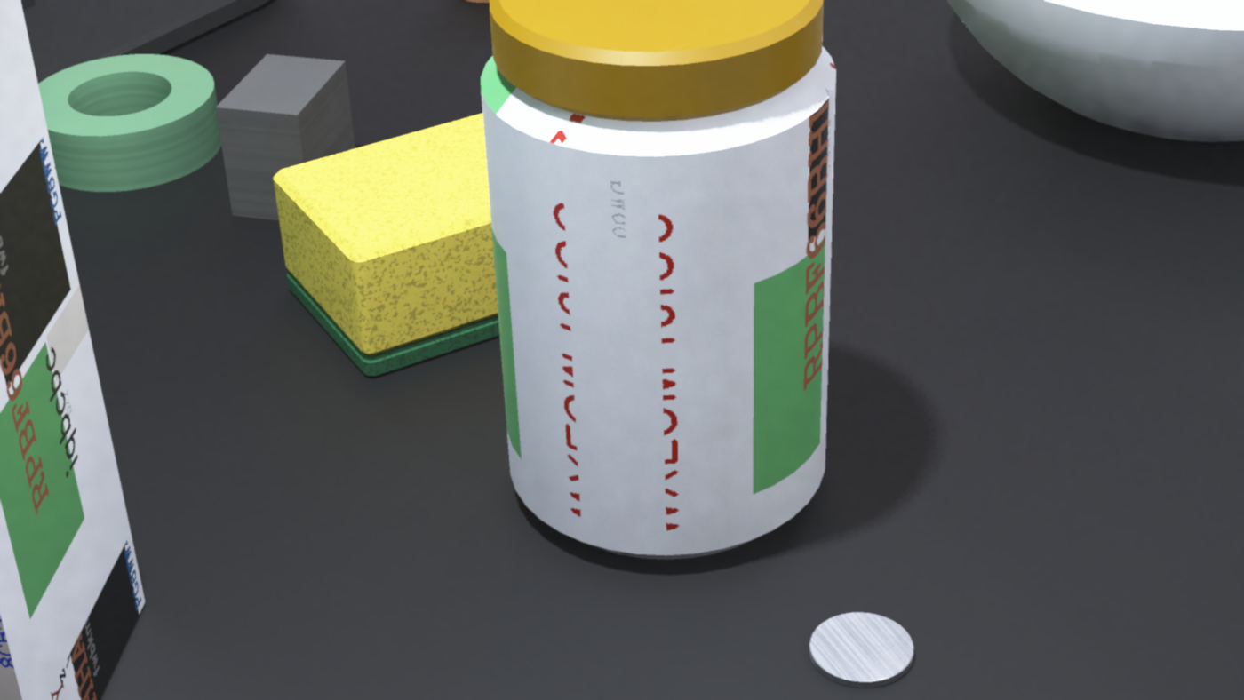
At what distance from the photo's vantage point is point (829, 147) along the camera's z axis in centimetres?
42.7

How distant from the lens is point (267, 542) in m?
0.47

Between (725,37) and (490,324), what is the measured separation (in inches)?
6.37

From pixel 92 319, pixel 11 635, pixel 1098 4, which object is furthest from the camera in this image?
pixel 1098 4

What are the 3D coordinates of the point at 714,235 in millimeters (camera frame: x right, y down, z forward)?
(19, -23, 411)

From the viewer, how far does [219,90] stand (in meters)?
0.68

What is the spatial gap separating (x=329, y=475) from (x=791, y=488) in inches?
4.51

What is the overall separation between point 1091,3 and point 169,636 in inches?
15.85

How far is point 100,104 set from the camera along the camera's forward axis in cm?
64.9

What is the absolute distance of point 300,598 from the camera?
0.46 m

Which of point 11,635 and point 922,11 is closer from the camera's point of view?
point 11,635

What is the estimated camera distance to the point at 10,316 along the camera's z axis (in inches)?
14.78

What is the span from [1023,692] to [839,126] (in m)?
0.26

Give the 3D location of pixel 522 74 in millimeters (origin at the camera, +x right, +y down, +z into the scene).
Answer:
(-20, -55, 408)

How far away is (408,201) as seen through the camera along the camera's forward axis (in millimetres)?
531

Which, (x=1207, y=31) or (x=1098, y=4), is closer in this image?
(x=1207, y=31)

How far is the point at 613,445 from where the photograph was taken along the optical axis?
1.443 ft
